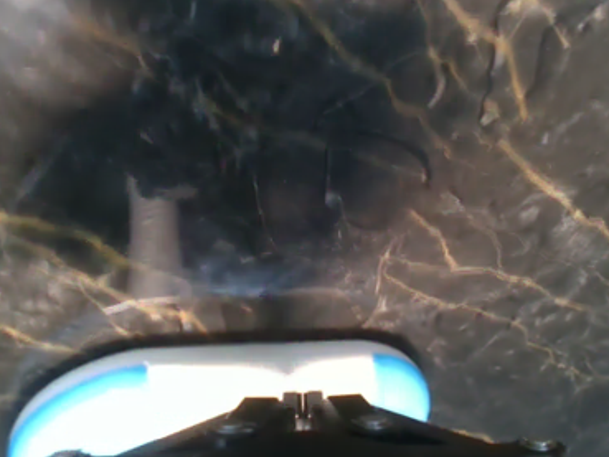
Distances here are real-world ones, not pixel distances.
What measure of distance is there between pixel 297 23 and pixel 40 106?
0.241ft

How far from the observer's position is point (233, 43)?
0.672 feet

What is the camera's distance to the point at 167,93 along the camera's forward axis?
0.688 ft

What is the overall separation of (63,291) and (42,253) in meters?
0.02

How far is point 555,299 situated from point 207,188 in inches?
6.95

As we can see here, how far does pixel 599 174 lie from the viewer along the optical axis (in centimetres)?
28.2

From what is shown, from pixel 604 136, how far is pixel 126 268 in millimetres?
176

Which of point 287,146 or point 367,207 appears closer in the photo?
point 287,146

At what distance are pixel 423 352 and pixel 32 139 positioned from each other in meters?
0.20

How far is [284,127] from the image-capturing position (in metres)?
0.23

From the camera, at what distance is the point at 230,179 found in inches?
9.32

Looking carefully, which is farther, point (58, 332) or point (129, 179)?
point (58, 332)

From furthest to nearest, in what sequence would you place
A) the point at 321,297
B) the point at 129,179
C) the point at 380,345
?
the point at 380,345, the point at 321,297, the point at 129,179

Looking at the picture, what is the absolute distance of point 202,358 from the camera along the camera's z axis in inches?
10.90

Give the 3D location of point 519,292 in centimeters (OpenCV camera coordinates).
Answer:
(9.2, 2.8, 32.1)

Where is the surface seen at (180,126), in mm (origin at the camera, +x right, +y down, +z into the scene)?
(-36, -30, 218)

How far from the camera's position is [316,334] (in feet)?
0.99

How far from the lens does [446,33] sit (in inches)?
8.71

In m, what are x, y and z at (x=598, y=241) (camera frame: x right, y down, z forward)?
(0.123, 0.005, 0.311)

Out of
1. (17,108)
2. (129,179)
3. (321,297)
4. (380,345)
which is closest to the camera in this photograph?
(17,108)

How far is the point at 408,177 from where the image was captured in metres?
0.26

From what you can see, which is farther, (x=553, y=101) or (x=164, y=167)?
(x=553, y=101)

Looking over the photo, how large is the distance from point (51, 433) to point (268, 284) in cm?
9.0
